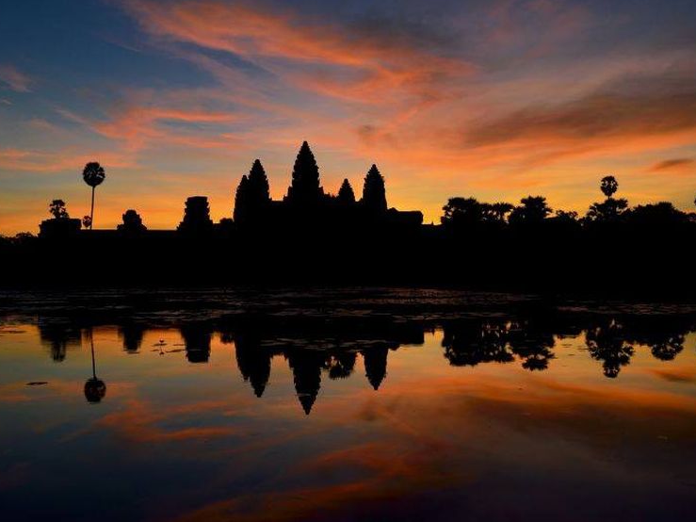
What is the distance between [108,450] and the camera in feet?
20.0

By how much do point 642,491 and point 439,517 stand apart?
192cm

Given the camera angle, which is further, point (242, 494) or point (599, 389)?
point (599, 389)

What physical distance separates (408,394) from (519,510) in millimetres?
4135

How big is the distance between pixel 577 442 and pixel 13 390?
26.9ft

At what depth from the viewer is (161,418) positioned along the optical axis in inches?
289

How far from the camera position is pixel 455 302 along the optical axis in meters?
28.5

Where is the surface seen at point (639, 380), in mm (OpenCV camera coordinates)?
(4888, 2006, 9704)

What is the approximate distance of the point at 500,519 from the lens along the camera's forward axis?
454cm

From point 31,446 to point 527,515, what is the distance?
5.17m

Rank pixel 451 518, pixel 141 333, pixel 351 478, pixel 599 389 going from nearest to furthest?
pixel 451 518
pixel 351 478
pixel 599 389
pixel 141 333

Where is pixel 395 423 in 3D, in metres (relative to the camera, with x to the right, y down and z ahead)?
(0.59, 2.03, 7.18)

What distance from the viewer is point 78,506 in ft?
15.5

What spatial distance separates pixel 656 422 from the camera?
7.21 meters

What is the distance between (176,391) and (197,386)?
417 millimetres

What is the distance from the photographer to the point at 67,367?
1082 centimetres

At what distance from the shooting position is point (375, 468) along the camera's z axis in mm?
5599

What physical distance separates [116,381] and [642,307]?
2188 centimetres

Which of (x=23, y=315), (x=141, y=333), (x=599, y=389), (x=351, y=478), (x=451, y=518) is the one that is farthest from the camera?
(x=23, y=315)

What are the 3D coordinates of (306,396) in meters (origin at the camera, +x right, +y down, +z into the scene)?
(-0.62, 2.03, 8.60)

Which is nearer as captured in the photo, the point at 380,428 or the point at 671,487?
the point at 671,487

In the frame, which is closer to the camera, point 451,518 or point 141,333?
point 451,518

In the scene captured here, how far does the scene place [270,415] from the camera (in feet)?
24.6
